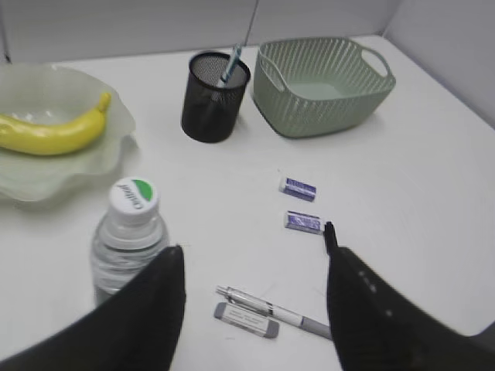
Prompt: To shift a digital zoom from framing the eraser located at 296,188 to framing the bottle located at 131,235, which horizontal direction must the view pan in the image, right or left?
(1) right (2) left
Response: (2)

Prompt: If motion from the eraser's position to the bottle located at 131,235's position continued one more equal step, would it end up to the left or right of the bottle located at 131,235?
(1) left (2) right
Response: (1)

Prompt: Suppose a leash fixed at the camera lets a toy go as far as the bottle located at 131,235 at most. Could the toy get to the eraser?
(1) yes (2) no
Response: (2)

